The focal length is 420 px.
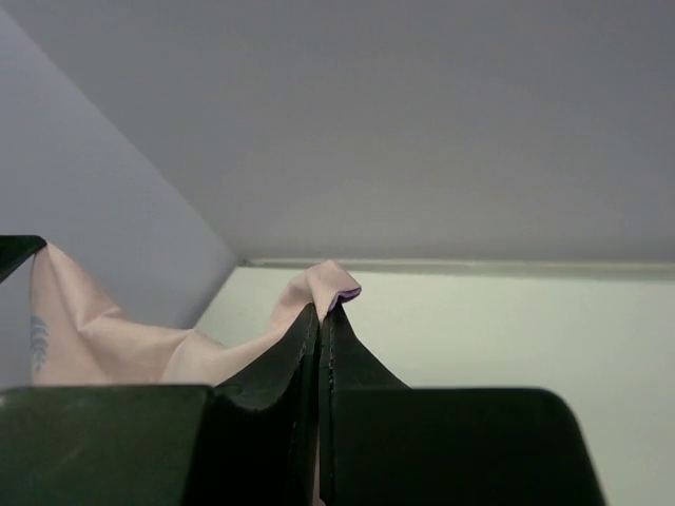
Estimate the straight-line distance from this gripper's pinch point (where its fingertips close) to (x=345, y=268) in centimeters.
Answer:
68.3

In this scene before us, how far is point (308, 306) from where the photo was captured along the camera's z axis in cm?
13.9

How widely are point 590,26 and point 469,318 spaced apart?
1.238 ft

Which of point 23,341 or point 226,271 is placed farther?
point 226,271

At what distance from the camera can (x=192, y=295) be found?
1.002 meters

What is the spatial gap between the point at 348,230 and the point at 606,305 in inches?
16.43

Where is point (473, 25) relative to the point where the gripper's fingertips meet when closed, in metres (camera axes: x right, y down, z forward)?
(0.139, -0.251, 0.265)

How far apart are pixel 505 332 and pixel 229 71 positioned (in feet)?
1.730

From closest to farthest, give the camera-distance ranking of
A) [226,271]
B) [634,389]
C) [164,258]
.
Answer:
[634,389]
[164,258]
[226,271]

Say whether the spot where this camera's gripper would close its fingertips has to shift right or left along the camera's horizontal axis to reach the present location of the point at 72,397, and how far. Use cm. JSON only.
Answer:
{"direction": "left", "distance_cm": 1.7}

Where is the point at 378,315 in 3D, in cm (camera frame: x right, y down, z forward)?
(6.4, 9.9, 69.6)

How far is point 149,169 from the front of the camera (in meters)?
0.922

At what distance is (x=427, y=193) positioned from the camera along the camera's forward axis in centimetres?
61.6

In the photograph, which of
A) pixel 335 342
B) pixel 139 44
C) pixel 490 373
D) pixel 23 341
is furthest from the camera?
pixel 23 341

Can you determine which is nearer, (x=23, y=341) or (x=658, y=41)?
(x=658, y=41)

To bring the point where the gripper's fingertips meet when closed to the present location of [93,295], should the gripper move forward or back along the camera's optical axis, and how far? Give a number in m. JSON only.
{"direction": "forward", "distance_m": 0.297}

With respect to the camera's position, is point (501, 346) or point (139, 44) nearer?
point (501, 346)

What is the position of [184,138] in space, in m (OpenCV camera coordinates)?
(-0.282, -0.213, 0.753)

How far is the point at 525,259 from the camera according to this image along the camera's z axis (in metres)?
0.636

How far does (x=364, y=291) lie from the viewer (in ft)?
2.482

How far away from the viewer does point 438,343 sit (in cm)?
60.1

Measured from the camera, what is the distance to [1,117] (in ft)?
2.356

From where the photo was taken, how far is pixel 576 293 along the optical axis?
55.4cm

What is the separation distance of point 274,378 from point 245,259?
978 mm

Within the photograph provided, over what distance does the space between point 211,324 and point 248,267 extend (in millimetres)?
169

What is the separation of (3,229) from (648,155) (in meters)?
0.957

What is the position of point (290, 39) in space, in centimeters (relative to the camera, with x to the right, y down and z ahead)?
(-6.0, -26.7, 51.0)
